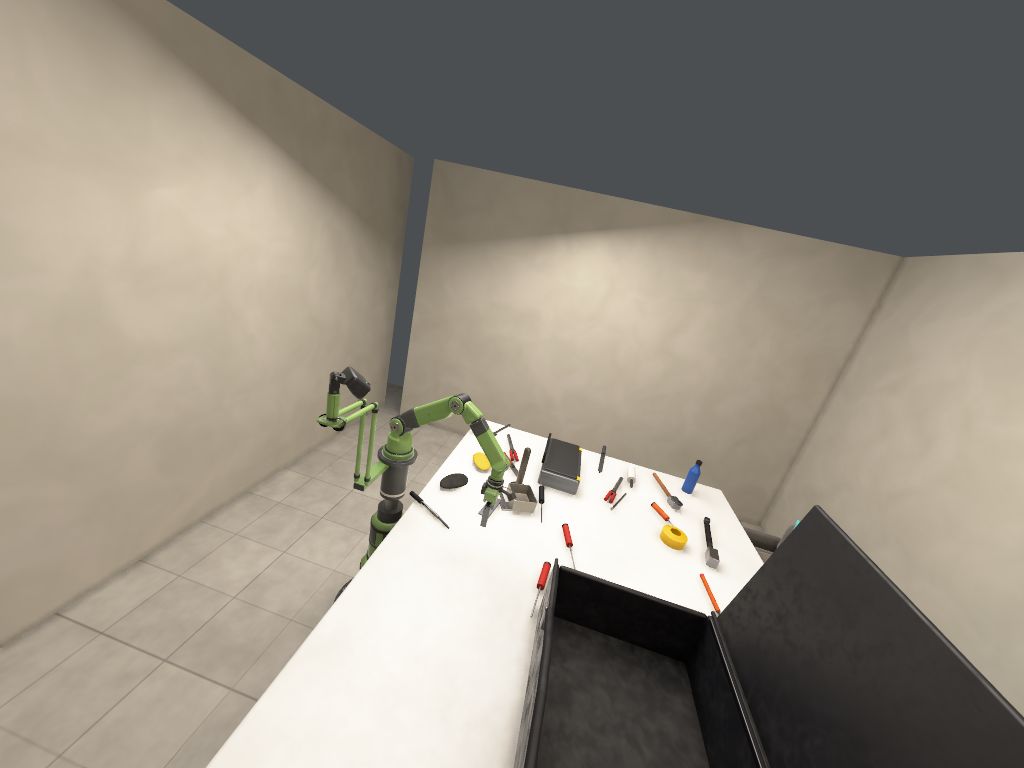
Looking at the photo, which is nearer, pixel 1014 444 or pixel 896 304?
pixel 1014 444

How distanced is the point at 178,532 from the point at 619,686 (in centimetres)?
238.5

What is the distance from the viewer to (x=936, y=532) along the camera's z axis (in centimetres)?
201.9

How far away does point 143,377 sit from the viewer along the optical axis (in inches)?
66.93

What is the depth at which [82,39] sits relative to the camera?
4.063 feet

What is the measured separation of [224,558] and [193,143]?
203.3cm

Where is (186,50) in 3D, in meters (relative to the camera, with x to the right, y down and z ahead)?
(-1.317, -1.349, 1.521)

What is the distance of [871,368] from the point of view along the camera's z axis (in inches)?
108.44

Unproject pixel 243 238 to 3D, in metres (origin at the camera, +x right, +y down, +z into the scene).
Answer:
(-1.419, -0.769, 1.987)

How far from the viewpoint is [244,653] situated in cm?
163.3

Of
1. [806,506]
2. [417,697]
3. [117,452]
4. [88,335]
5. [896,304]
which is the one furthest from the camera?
[806,506]

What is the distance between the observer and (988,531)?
179.6cm

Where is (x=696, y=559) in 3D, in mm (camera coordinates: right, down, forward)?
(866, 823, 1764)

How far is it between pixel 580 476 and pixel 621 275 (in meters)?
1.807

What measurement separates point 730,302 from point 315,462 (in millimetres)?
3560

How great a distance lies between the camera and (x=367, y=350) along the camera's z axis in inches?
138.11

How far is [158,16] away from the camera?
1.408 metres

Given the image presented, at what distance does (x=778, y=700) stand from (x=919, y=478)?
7.234ft

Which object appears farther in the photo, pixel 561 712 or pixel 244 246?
pixel 244 246

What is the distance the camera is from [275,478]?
269.0 centimetres

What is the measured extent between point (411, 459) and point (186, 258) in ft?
4.621

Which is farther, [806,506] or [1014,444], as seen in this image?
[806,506]

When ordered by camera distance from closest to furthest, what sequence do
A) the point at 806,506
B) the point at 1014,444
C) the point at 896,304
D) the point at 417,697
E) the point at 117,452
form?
the point at 417,697
the point at 117,452
the point at 1014,444
the point at 896,304
the point at 806,506
